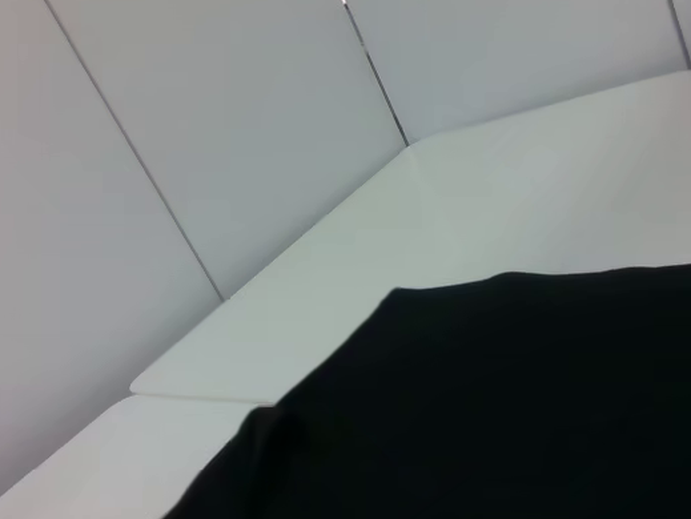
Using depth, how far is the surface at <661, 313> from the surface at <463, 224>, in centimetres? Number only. 32
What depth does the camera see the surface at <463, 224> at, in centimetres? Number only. 82
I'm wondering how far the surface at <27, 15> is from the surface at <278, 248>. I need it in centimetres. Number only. 40
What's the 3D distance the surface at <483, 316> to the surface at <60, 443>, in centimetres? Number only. 49
